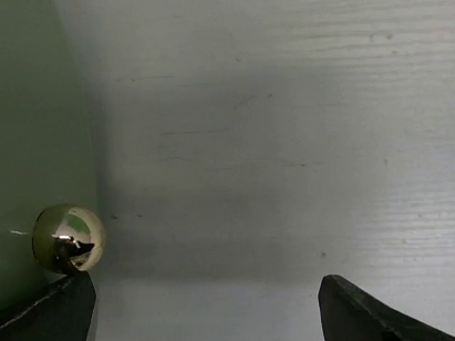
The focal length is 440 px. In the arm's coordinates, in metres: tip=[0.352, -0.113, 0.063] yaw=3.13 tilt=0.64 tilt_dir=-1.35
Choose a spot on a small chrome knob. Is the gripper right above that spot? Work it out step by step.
Small chrome knob: pixel (69, 233)
Going straight down, the gripper lands at: (226, 244)
Error right in the image ≈ -0.038 m
Error up in the image ≈ 0.022 m
Image right, in the arm's axes = (cos(yaw), sin(yaw)) = (cos(3.13), sin(3.13)) = (-1.000, 0.012)
Image up, in the arm's axes = (-sin(yaw), cos(yaw)) = (-0.012, -1.000)
Move = error right × image right + error up × image up = -0.038 × (-1.000, 0.012) + 0.022 × (-0.012, -1.000) = (0.038, -0.022) m
New position = tip + move = (0.352, -0.113) + (0.038, -0.022) = (0.390, -0.135) m
Length of the move = √(0.038² + (-0.022)²) = 0.044 m
Lined up (within 0.02 m)? 0.044 ≥ 0.02, so no
